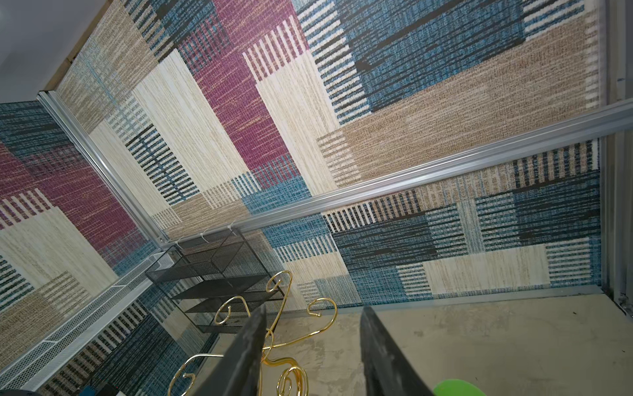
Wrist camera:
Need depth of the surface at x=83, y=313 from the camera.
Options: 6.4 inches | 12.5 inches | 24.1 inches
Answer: 24.1 inches
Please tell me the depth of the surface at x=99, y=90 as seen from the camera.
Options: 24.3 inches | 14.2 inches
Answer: 24.3 inches
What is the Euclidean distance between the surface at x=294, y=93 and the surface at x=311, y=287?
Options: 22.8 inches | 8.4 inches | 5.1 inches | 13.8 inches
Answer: 22.8 inches
